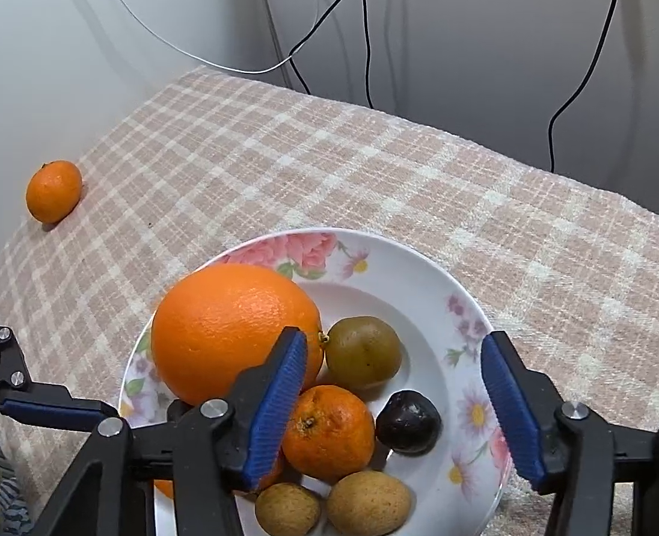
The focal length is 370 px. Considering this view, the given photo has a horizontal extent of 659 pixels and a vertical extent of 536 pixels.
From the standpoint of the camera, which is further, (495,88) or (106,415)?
(495,88)

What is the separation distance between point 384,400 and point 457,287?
5.9 cm

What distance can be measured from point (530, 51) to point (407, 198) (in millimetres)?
226

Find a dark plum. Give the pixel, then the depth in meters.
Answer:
[407, 422], 0.132 meters

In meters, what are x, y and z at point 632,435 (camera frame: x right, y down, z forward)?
(0.067, 0.041, 0.058)

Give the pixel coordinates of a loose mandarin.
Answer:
(54,190)

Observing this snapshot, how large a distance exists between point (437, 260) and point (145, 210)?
241mm

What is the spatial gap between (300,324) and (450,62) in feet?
1.21

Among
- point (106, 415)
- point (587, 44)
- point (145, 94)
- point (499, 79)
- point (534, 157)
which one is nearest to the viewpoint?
point (106, 415)

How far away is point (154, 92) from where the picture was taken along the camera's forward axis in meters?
0.45

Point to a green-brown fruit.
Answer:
(363, 351)

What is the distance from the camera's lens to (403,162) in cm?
24.9

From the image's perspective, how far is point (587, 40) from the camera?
0.23 metres

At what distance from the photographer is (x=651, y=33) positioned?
0.562 feet

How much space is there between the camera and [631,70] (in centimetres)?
21.2

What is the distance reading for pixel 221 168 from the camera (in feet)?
0.96

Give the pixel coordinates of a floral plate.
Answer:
(436,319)

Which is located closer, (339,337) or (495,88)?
(339,337)

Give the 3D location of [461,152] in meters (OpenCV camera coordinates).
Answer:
(0.092, -0.082, 0.242)

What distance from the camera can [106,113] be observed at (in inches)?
16.04

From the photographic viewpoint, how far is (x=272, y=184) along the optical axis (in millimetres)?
266
